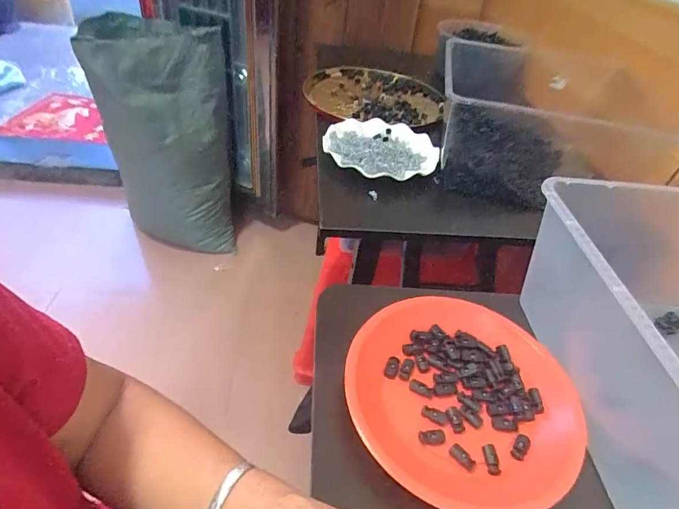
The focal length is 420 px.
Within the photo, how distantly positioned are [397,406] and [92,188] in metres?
1.734

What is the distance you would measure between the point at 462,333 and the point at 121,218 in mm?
1533

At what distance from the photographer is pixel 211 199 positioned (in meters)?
1.460

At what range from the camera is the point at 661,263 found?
1.851 feet

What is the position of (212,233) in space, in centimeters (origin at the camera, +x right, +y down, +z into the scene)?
(-45.7, -7.6, 150.1)

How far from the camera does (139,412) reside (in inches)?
13.07

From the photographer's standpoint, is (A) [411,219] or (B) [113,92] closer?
(A) [411,219]

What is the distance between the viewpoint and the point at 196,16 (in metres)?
1.167

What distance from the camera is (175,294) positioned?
5.310ft

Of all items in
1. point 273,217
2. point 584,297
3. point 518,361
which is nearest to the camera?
point 518,361

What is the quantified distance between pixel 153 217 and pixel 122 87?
1.511 ft

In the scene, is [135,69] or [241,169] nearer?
[135,69]

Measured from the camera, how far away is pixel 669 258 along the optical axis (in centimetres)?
55.5

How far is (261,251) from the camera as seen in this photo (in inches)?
67.72

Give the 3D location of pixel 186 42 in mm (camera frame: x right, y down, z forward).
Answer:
(-396, -548, 1066)

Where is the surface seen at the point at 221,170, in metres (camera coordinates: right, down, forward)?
(-0.413, -0.293, 1.445)

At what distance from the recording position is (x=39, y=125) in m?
2.079

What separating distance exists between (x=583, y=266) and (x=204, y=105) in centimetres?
108.2

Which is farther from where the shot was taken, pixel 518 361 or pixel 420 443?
pixel 518 361

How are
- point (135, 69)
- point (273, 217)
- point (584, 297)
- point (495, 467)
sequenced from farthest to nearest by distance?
point (273, 217) > point (135, 69) > point (584, 297) > point (495, 467)

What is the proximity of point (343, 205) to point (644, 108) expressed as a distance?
598 millimetres

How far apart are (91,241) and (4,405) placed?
60.69 inches

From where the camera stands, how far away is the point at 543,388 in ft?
1.220
